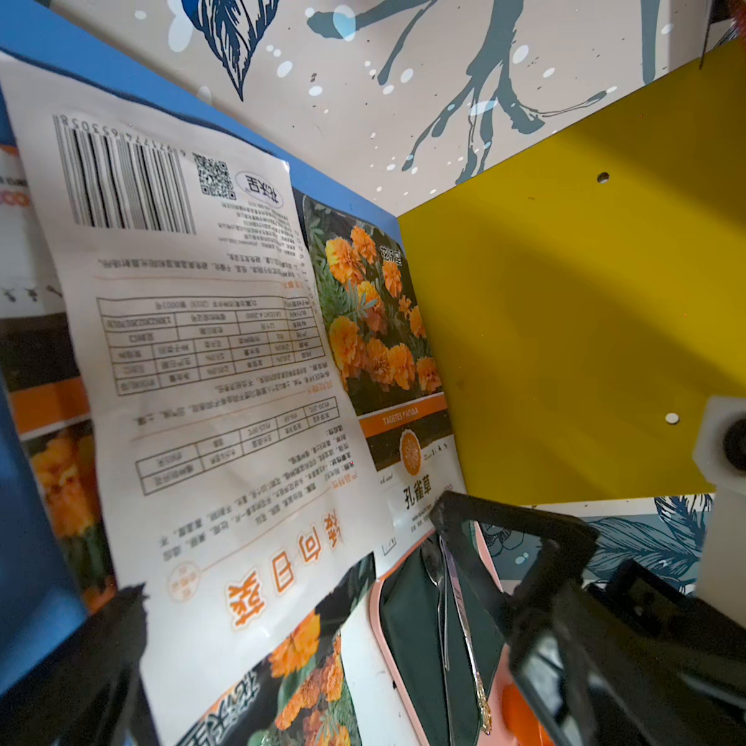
Compute the distance along the gripper's forward axis from the finger tips to the white seed bag @ (207, 362). (in centimeters) Reply in plain English.
Answer: Along where the gripper points, the separation between its tips and the white seed bag @ (207, 362) is 6.2 centimeters.
In the gripper frame, how far must I translate up or down so I'm aligned with the white seed bag @ (207, 362), in centimeters? Reply in plain English.
Answer: Viewed through the wrist-mounted camera, the white seed bag @ (207, 362) is displaced vertically from the gripper's boresight by 2.6 centimeters up.
Checking alignment with the white seed bag @ (207, 362): does the arm go left or right? Reply in plain English.
Answer: For alignment with the white seed bag @ (207, 362), the direction of travel is left.
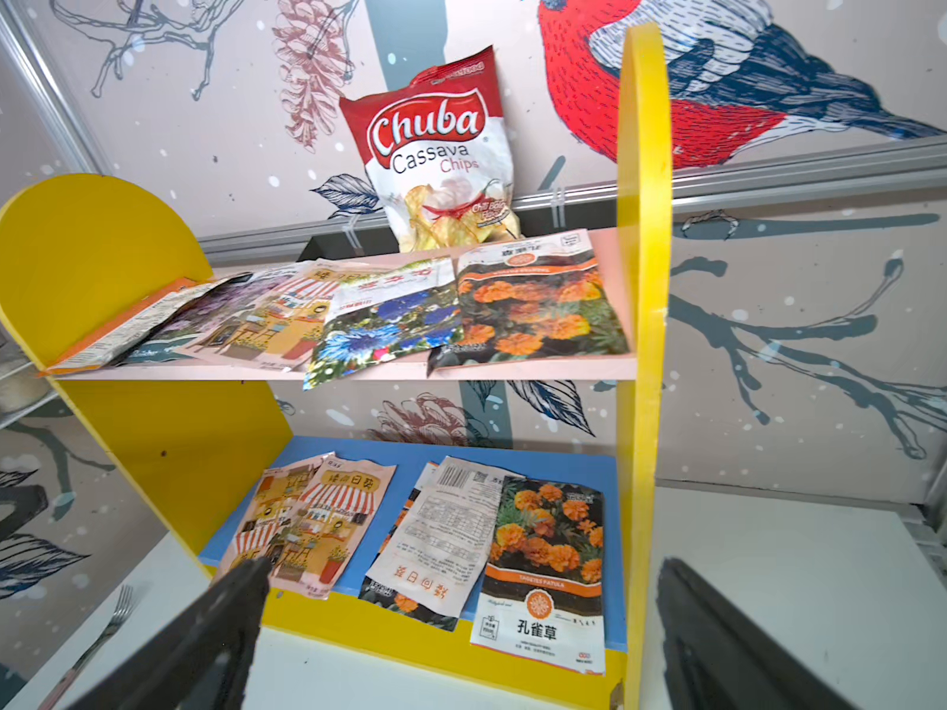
Compute the distance along the gripper's forward axis from the finger tips to the marigold bag @ (546, 564). (in centimeters) Reply in plain English.
Answer: Along where the gripper points, the separation between its tips and the marigold bag @ (546, 564) is 20.3 centimeters.
Checking alignment with the marigold bag @ (546, 564): does the arm go left or right? Reply in plain English.
Answer: For alignment with the marigold bag @ (546, 564), the direction of travel is right.
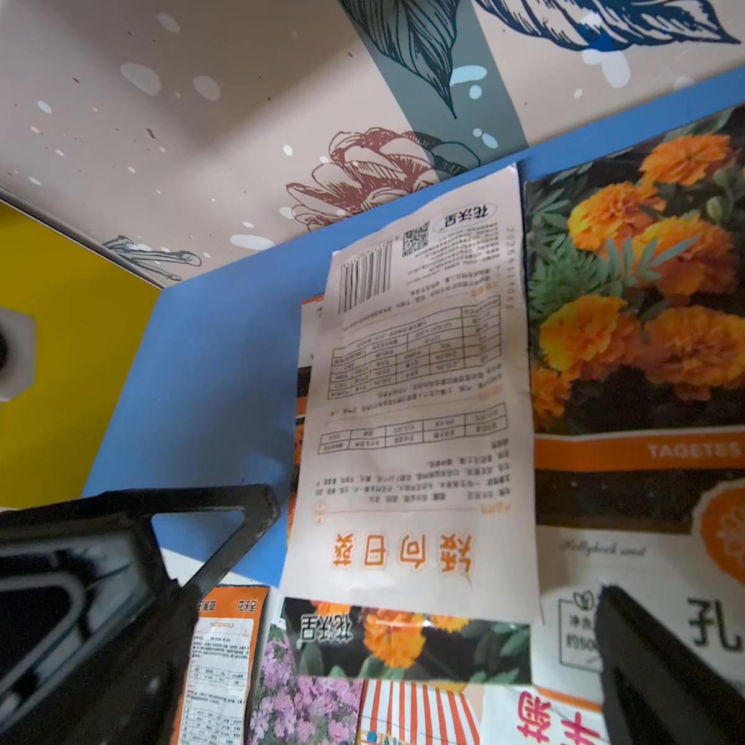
Compute the distance along the gripper's forward axis from the finger tips to the white seed bag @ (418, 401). (in centimeters) Reply in plain English.
Answer: Along where the gripper points, the separation between its tips and the white seed bag is 8.9 centimeters.
Checking alignment with the white seed bag: does the arm go left or right? Reply in plain English.
Answer: For alignment with the white seed bag, the direction of travel is right.
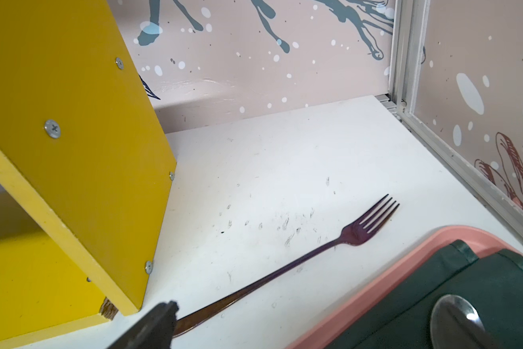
Compute the distance along the gripper's forward axis from the finger tips to the pink tray @ (372, 294). (in centimeters) Reply in plain English.
Answer: Along where the gripper points, the separation between its tips and the pink tray @ (372, 294) is 7.6 centimeters.
Checking alignment with the pink tray @ (372, 294): does the arm go left or right? Reply in plain English.
Answer: For alignment with the pink tray @ (372, 294), the direction of travel is right.
